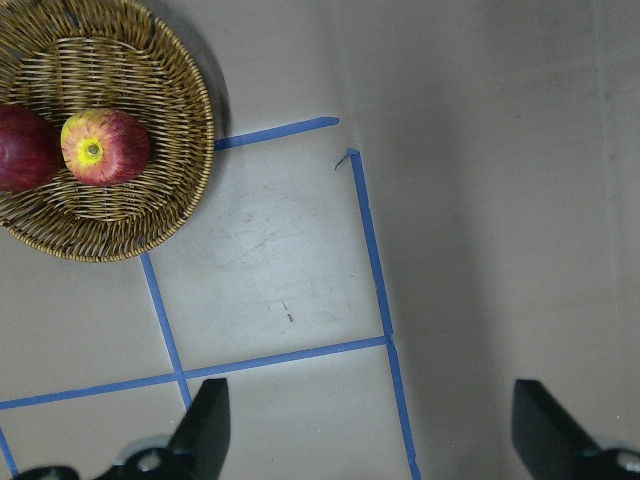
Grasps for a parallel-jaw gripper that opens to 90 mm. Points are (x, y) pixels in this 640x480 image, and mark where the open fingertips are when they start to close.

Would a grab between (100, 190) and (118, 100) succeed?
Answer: Yes

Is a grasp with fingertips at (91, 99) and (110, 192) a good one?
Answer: Yes

